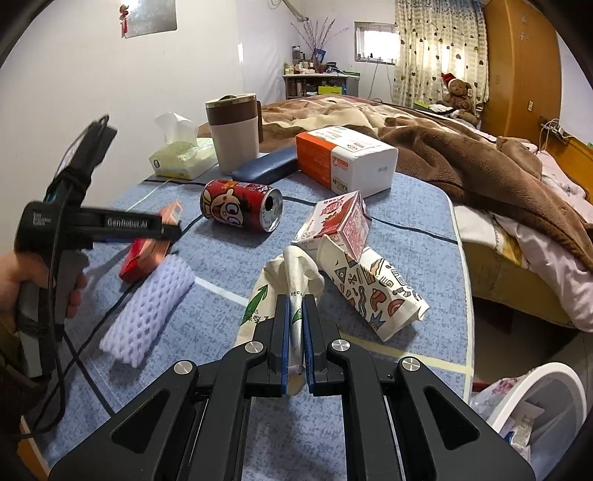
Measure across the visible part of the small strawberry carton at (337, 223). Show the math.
True size ≈ 5.5 cm
Opposite edges: (308, 221), (368, 226)
Size in pixels = √((368 - 308)² + (226 - 221)²) = 60 px
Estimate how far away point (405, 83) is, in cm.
166.2
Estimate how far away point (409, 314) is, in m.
0.114
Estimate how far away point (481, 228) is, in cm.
39.6
